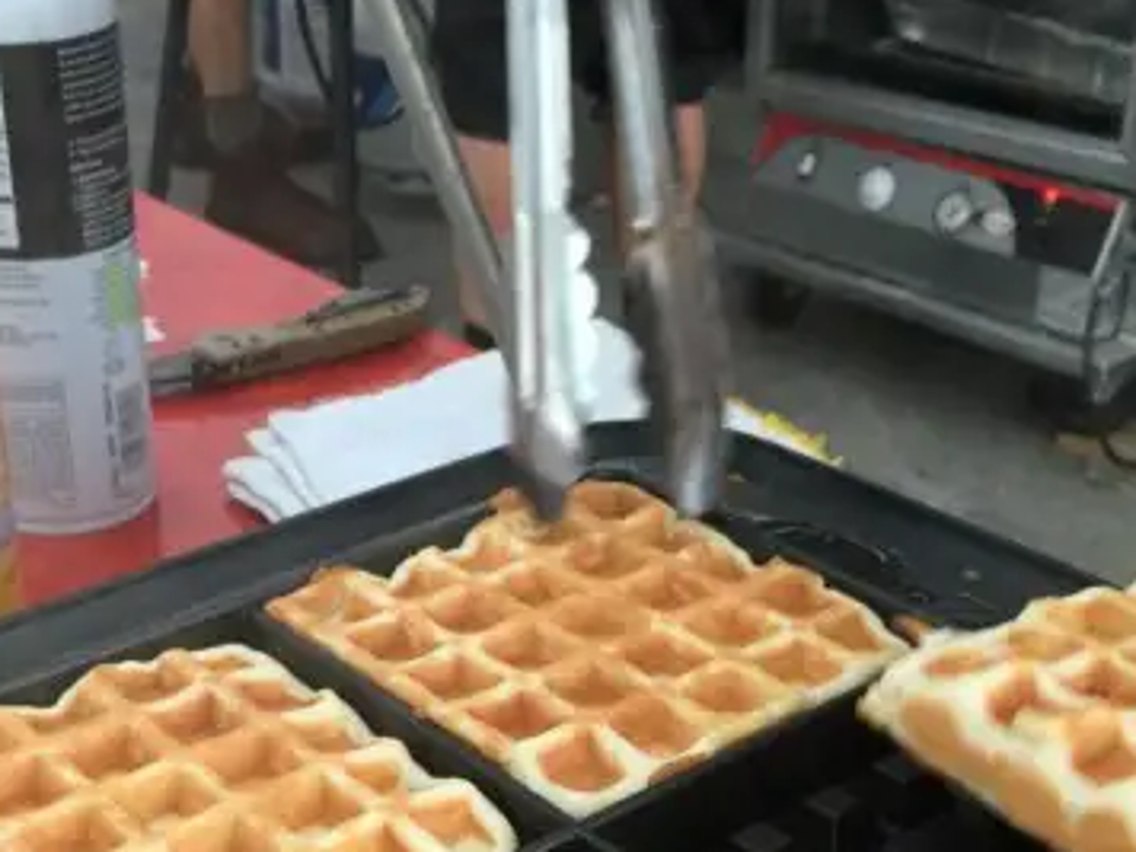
the spot at pixel (907, 802) distance to camera - 105.7 cm
viewer distance to the white paper napkin at (416, 432) - 128.5 cm
the white aerosol can at (43, 180) depth value - 113.3 cm
viewer distance to the spot at pixel (65, 228) - 114.3 cm
